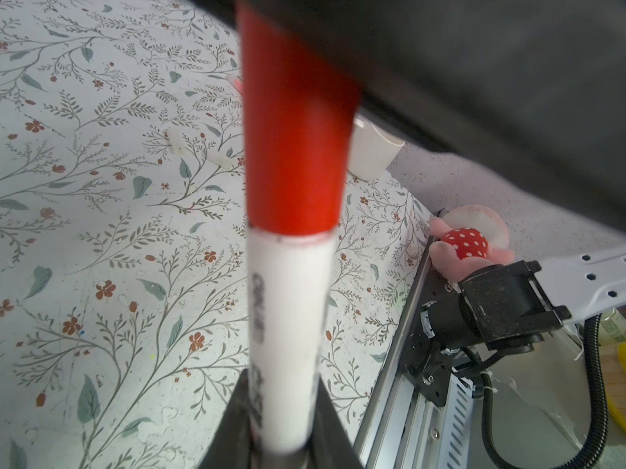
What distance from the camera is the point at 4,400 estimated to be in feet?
0.532

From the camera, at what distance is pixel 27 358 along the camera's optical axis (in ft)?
0.582

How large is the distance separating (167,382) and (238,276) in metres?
0.119

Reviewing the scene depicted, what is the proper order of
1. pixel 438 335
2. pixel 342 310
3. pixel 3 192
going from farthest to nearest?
pixel 438 335
pixel 342 310
pixel 3 192

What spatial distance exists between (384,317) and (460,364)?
5.11 inches

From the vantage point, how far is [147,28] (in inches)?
17.03

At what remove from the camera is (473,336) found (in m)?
0.361

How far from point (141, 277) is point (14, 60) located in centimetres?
31.3

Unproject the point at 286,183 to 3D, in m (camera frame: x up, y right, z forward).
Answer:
(0.007, -0.004, 0.039)

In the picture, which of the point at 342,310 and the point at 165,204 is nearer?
the point at 165,204

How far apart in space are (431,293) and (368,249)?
128 mm

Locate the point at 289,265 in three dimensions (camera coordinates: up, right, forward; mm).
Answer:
(-5, -4, 44)

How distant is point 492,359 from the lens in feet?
1.109

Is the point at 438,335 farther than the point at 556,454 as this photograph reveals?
No

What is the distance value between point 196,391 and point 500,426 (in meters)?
0.418

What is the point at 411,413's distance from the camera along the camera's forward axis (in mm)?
340

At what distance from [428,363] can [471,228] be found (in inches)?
10.35

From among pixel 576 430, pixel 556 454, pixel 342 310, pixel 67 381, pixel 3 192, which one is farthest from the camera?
pixel 576 430

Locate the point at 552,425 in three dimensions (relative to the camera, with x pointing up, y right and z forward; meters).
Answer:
(-0.277, 0.368, 0.462)

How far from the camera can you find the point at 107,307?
219 millimetres

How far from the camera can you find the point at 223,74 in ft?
1.570

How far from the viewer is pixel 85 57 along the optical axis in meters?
0.336
